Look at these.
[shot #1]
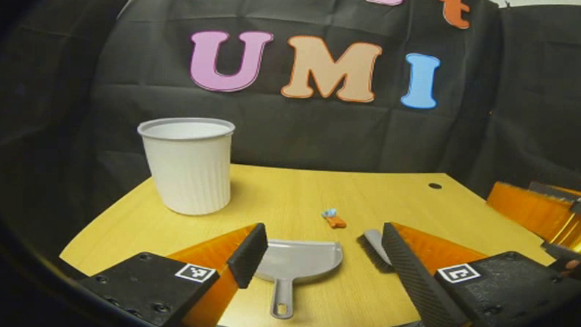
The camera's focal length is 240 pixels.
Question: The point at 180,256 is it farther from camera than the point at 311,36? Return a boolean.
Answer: false

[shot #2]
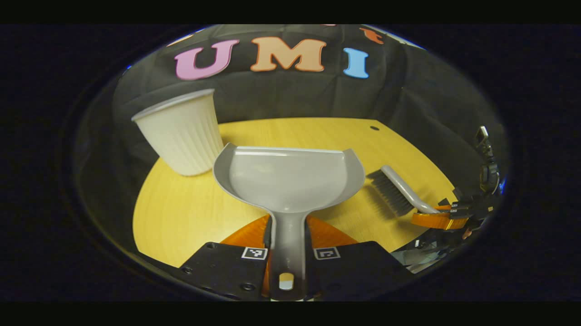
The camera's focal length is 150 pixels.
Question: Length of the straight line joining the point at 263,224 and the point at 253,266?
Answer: 6.1cm

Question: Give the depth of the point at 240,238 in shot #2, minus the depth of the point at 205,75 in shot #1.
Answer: -63.6cm

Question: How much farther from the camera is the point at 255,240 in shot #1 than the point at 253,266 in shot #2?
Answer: 8.0cm

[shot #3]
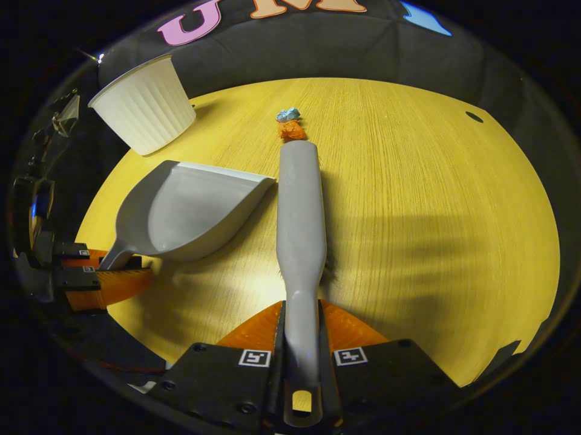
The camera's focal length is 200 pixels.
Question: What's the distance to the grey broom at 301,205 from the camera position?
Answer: 13.4cm

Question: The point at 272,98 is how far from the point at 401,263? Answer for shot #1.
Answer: 72.9cm

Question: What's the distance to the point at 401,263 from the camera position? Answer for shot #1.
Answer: 10.1cm

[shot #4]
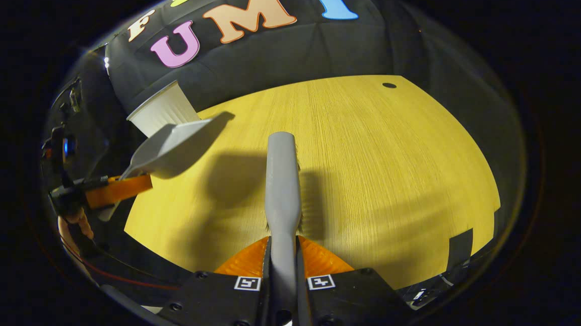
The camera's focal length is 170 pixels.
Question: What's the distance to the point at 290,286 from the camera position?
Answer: 7.7cm

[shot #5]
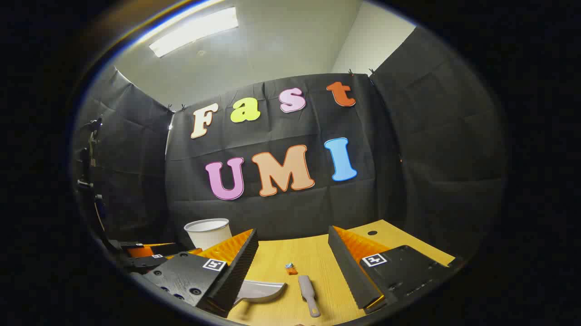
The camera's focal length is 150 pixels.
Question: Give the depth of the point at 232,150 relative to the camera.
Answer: 104.5cm

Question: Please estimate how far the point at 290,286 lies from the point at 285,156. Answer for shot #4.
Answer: 11.7cm

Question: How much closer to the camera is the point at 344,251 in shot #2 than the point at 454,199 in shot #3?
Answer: 11.2cm

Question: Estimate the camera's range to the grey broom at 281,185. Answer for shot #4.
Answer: 12.8cm

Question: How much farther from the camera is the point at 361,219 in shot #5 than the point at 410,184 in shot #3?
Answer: 73.4cm

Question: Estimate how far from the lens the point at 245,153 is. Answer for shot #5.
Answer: 103.4cm

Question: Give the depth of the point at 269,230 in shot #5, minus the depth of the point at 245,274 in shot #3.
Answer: 79.8cm

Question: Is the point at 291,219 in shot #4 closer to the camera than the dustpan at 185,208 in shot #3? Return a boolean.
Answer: true

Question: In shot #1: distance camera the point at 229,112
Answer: 77.6cm

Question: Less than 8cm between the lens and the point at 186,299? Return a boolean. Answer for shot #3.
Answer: false

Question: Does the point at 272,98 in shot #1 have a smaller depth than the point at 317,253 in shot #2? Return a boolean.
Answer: false

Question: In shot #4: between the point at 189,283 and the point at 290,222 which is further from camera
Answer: the point at 290,222

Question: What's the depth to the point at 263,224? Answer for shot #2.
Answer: 11.3cm

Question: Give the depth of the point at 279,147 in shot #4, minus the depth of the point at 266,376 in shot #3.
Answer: 10.1cm

